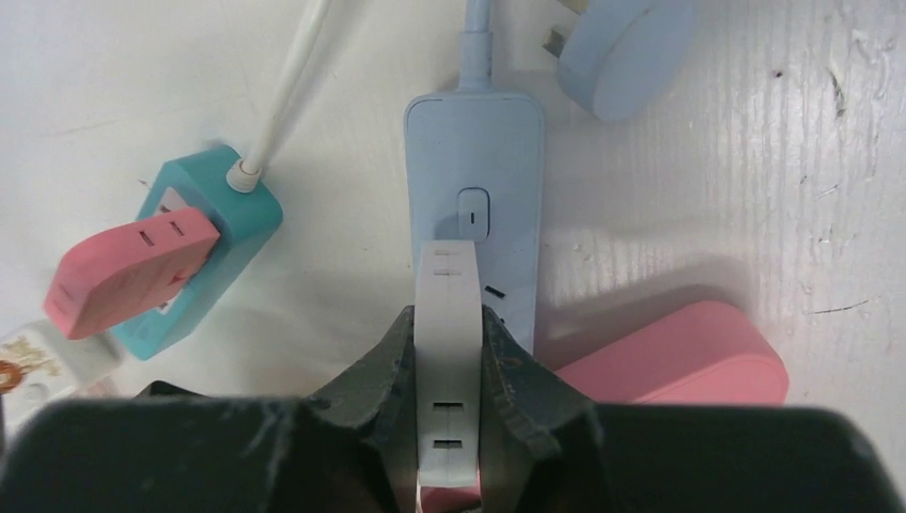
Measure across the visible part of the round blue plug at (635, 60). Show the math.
True size ~ 3.6 cm
Endpoints: (557, 60), (682, 60)
Size in pixels = 682 - 557 = 125 px
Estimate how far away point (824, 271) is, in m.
0.14
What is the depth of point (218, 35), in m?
0.21
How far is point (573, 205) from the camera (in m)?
0.17
